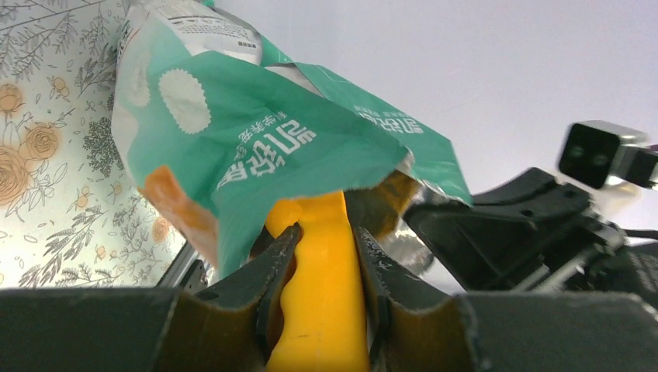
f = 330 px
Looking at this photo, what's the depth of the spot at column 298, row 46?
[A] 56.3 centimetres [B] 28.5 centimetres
A
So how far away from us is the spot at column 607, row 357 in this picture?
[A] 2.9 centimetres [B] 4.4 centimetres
A
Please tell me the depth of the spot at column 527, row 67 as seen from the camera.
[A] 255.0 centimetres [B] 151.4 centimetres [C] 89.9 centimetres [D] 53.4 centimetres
D
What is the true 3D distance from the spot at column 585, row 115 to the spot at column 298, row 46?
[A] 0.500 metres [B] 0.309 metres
A
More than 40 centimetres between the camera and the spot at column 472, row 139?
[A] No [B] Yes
B
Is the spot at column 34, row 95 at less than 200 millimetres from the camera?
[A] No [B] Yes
A
